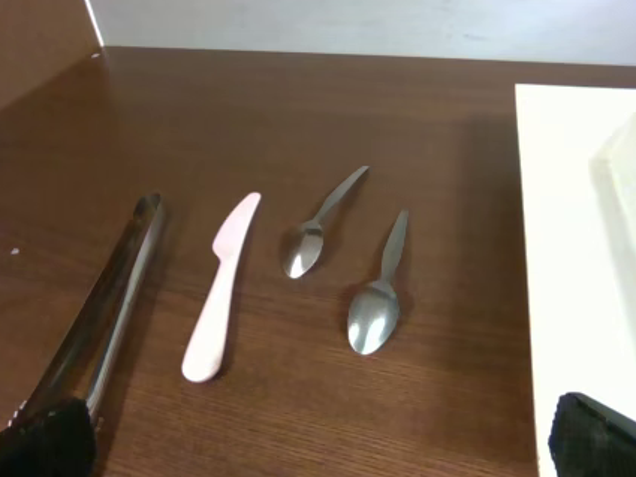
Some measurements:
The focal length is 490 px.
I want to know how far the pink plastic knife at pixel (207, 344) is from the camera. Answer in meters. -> 0.276
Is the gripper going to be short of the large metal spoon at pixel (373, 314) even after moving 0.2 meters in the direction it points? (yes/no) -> no
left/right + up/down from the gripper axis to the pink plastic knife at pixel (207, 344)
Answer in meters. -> 0.067 to the left / 0.097 down
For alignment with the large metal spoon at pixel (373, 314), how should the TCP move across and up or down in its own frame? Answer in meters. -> 0.027 to the right / 0.080 down
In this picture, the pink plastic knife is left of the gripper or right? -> left
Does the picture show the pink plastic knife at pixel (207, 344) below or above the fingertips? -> above
